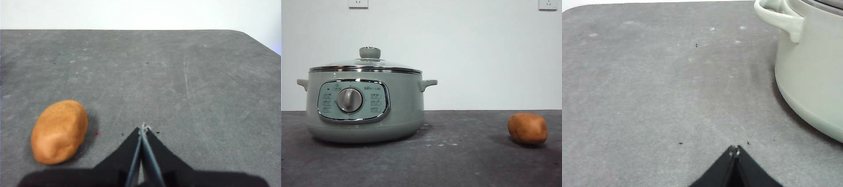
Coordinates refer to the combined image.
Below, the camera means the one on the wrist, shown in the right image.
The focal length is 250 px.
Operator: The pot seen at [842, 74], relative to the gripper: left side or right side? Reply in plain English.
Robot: The side of the gripper that the pot seen at [842, 74] is on is the right.
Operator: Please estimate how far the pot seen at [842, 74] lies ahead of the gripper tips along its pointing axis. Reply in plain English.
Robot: To be level with the pot seen at [842, 74], the gripper must still advance 9.0 cm.
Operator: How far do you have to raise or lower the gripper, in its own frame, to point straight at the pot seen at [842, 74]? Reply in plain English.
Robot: The TCP, moving up or down in the tool frame to center on the pot seen at [842, 74], needs to go 2.0 cm up.
